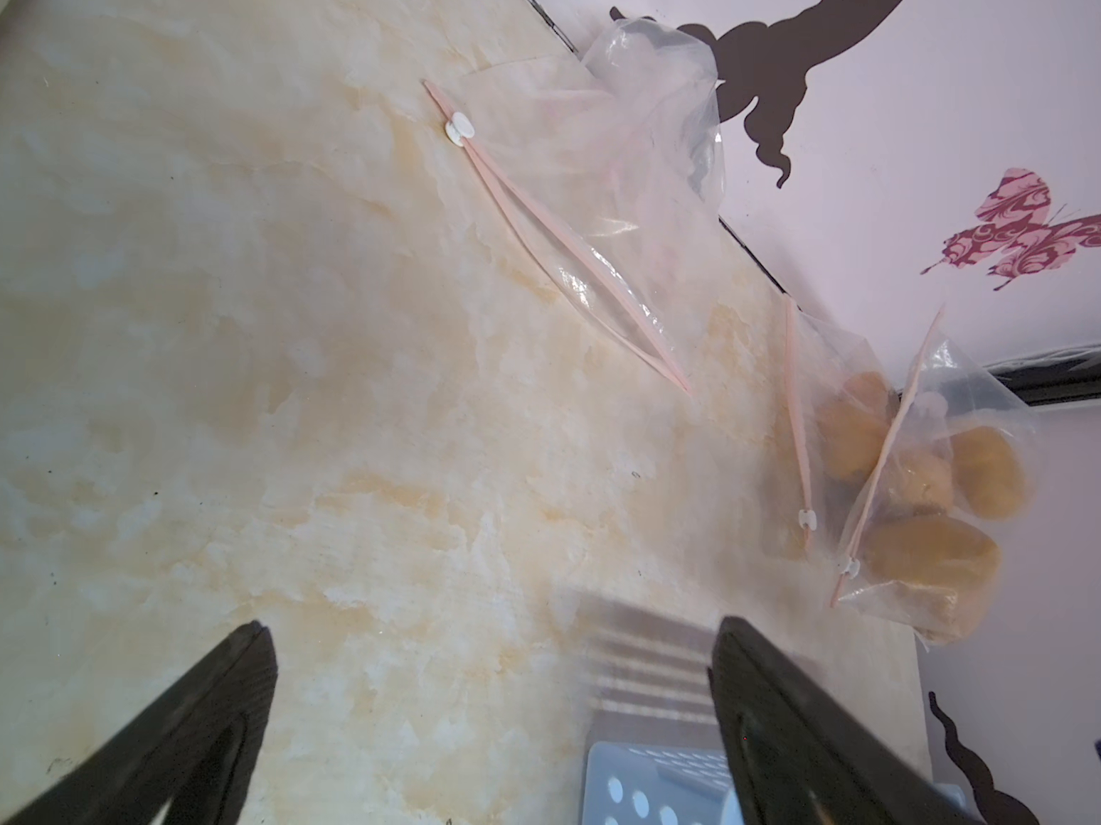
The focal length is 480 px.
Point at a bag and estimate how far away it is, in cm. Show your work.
Position in the image: (592, 142)
Endpoints: (564, 55), (665, 375)
Size in the image = √((665 - 564)² + (375 - 55)²) = 336 px
Actual size ≈ 25.1 cm
Distance from the camera = focal length × actual size / size in the image = 480 × 25.1 / 336 = 35.9 cm
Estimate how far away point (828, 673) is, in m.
0.436
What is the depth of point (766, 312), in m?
0.521
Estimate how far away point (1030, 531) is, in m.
0.608
